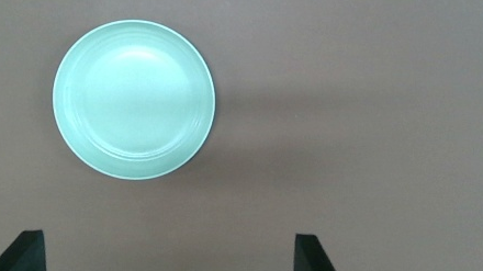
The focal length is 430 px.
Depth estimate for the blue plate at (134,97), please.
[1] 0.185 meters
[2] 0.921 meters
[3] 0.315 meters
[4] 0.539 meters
4
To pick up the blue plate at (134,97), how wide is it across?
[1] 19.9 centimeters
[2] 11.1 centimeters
1
